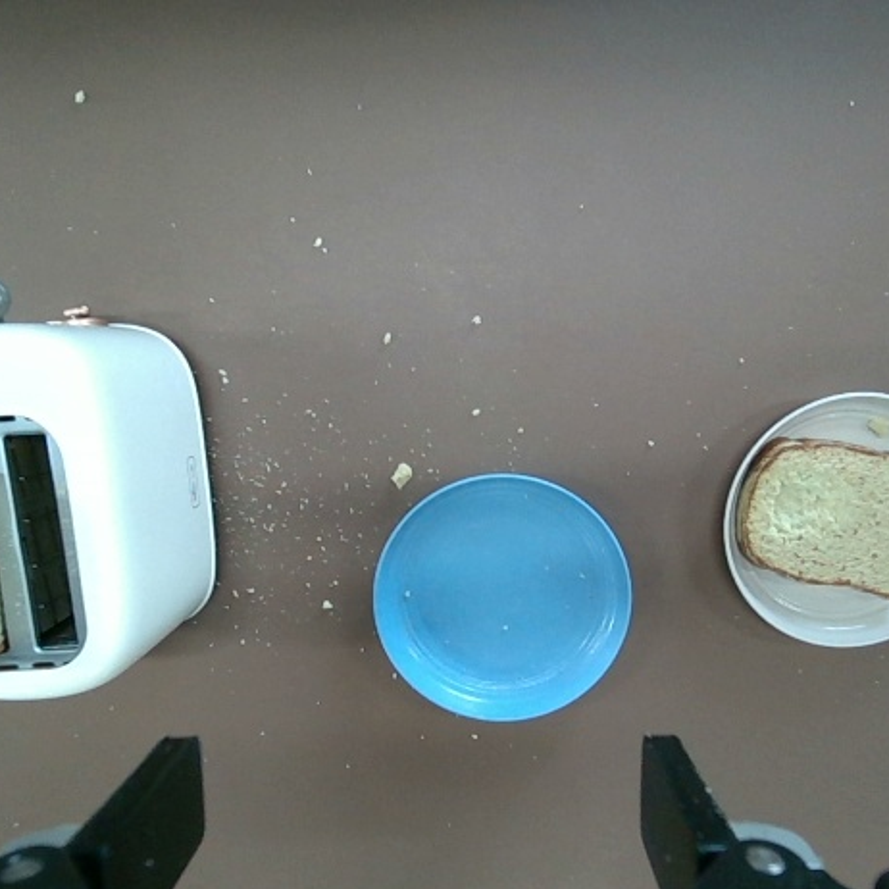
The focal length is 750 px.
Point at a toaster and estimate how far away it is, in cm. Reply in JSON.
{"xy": [74, 412], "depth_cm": 41.2}
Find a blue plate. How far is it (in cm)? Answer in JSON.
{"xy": [501, 601], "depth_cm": 58.9}
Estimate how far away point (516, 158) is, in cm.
54.3
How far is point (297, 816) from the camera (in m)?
0.625
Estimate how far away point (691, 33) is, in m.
0.529
